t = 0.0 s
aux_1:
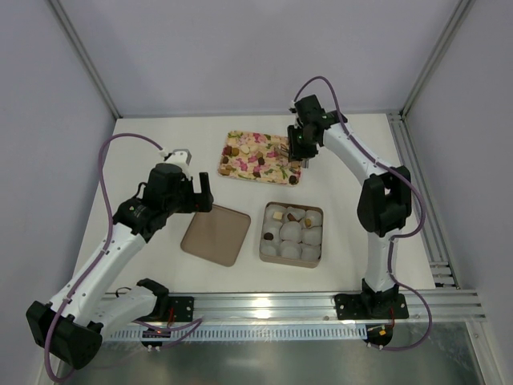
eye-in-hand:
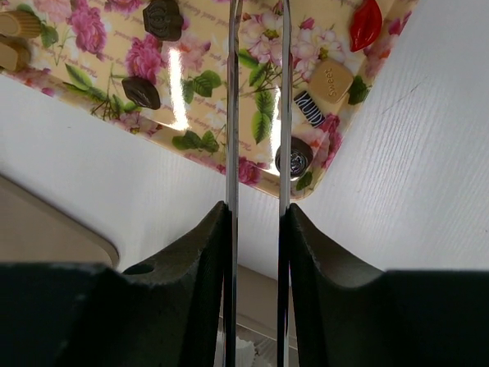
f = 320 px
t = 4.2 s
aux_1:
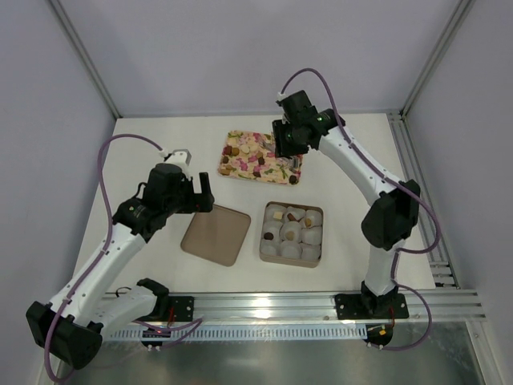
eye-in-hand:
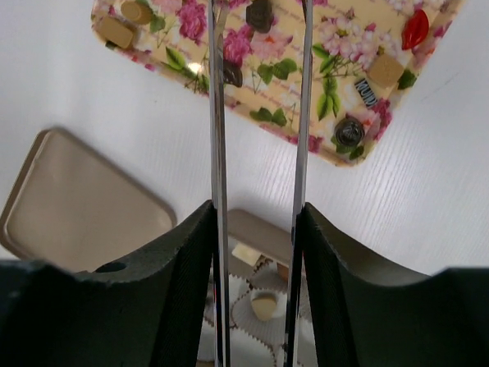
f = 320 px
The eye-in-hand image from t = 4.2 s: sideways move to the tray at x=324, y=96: 0.06m to the right
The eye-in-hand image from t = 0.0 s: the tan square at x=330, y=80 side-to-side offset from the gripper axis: 0.05m to the right
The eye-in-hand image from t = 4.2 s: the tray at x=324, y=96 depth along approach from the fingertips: 0.16m
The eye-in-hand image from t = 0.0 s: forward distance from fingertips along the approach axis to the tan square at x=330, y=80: 0.10m
